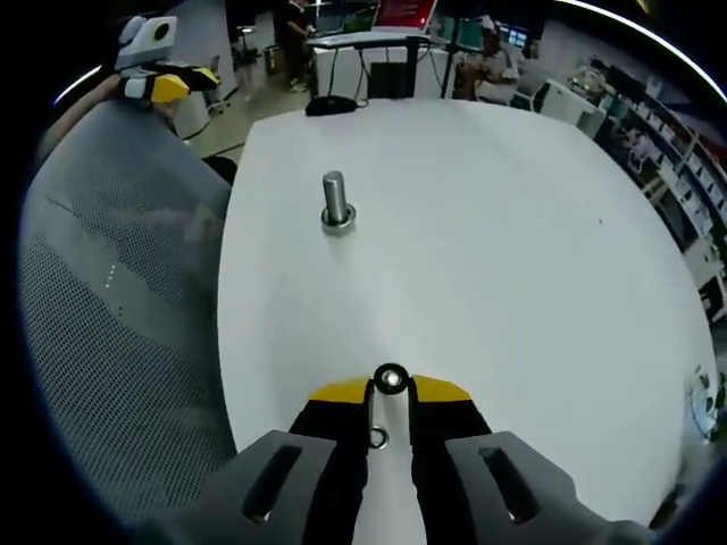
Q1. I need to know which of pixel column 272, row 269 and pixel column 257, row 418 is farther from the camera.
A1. Pixel column 272, row 269.

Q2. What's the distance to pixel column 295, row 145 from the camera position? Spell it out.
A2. Thirty-seven centimetres.

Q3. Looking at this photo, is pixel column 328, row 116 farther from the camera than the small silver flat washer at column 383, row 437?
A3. Yes.

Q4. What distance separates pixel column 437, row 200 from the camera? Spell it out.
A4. Twenty-nine centimetres.

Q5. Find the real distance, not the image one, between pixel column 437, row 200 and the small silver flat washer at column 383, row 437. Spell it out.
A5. Twenty-seven centimetres.

